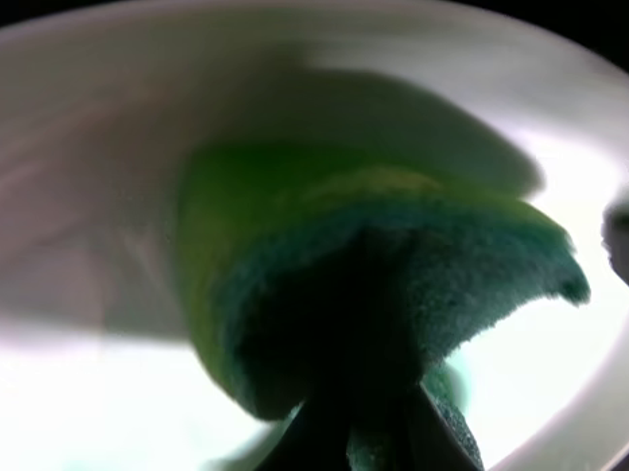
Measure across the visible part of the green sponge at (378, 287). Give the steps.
Physical span ≈ 4.7 cm
Edges: (363, 428), (393, 158)
Span in the image = √((393 − 363)² + (428 − 158)²) = 272 px
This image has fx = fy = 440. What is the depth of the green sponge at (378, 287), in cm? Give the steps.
Distance = focal length × physical span / span in the image = 440 × 4.7 / 272 = 7.6 cm
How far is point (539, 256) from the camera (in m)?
0.085
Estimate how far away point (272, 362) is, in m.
0.083
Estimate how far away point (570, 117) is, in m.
0.079
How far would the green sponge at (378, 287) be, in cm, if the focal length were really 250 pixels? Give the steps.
Distance = focal length × physical span / span in the image = 250 × 4.7 / 272 = 4.3 cm
